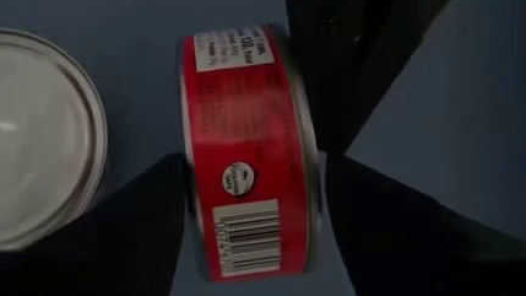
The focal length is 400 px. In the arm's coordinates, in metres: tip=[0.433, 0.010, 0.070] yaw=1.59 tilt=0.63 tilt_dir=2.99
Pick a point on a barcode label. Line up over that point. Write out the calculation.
Barcode label: pixel (248, 238)
Spot straight below the gripper: (256, 169)
Error right in the picture ≈ -0.003 m
Error up in the picture ≈ -0.017 m
Picture right, in the arm's axes = (cos(yaw), sin(yaw)) = (cos(1.59), sin(1.59)) = (-0.019, 1.000)
Picture up, in the arm's axes = (-sin(yaw), cos(yaw)) = (-1.000, -0.019)
Move = error right * picture right + error up * picture up = -0.003 * (-0.019, 1.000) + (-0.017) * (-1.000, -0.019) = (0.017, -0.003) m
New position = tip + move = (0.433, 0.010) + (0.017, -0.003) = (0.450, 0.007) m
Distance to move = sqrt(0.017^2 + (-0.003)^2) = 0.017 m
Lined up to begin with (within 0.02 m)? 0.017 < 0.02, so yes
